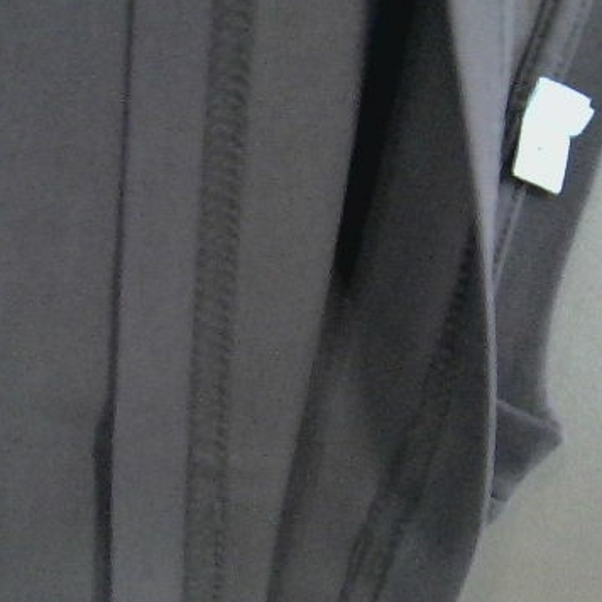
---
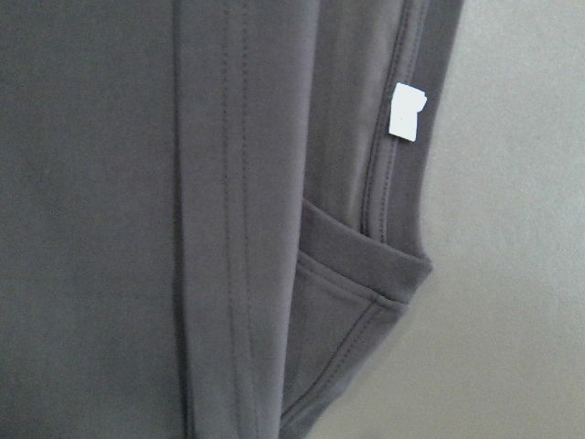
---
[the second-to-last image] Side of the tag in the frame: right.
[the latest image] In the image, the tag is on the right.
